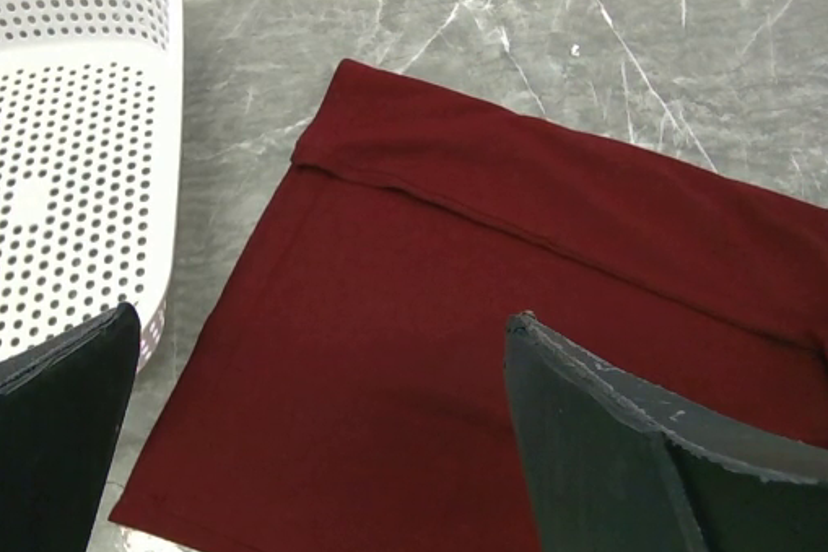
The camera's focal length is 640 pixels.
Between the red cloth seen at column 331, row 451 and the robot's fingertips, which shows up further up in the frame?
the robot's fingertips
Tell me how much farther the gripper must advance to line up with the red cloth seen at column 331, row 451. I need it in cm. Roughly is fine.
about 6 cm
